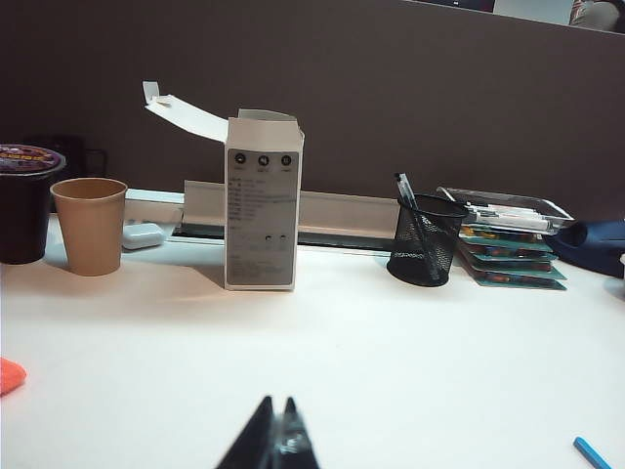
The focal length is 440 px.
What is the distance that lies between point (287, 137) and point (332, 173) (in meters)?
0.294

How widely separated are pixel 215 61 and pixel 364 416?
0.527 metres

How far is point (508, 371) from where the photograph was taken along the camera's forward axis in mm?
422

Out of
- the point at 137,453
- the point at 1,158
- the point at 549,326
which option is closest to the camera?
the point at 137,453

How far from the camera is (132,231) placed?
1.876 ft

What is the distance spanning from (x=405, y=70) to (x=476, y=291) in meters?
0.343

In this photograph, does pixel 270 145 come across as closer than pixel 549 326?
Yes

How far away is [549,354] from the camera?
0.458 metres

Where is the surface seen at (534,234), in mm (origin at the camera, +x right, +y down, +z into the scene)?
(311, -2, 649)

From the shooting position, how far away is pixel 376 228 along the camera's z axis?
0.745 meters

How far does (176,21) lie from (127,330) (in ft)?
1.433

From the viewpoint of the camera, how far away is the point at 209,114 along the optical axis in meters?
0.518

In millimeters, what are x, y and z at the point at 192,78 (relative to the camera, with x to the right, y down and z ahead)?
(-187, -229, 650)

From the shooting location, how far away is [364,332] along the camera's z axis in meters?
0.453

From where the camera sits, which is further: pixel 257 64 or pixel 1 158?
pixel 257 64

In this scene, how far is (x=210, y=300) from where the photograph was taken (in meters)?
0.477

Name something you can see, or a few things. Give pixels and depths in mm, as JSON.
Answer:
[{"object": "paper cup", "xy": [89, 225], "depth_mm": 467}, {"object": "opened white carton", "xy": [261, 202], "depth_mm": 464}]

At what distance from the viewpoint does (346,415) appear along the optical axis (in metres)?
0.345
